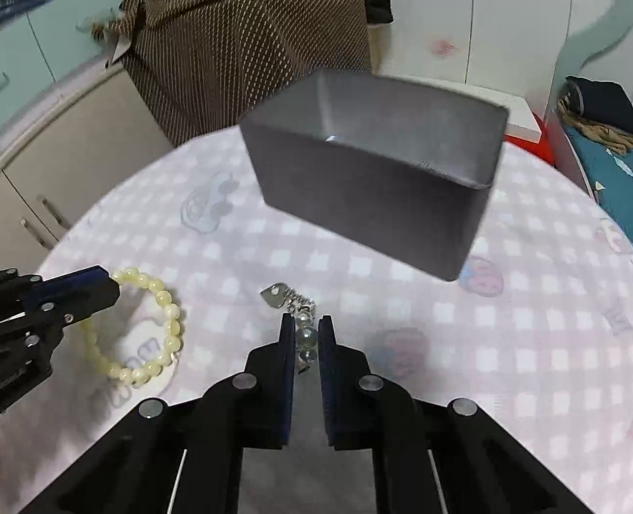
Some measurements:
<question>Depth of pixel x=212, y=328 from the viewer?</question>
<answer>160mm</answer>
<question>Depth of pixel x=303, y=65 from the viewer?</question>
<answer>546mm</answer>
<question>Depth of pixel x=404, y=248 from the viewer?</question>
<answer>160mm</answer>
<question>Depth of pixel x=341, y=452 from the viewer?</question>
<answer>115mm</answer>
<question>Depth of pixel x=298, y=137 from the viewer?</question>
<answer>143mm</answer>
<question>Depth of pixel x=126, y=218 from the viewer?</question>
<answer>232mm</answer>
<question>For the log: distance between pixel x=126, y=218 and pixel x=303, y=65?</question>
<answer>504mm</answer>
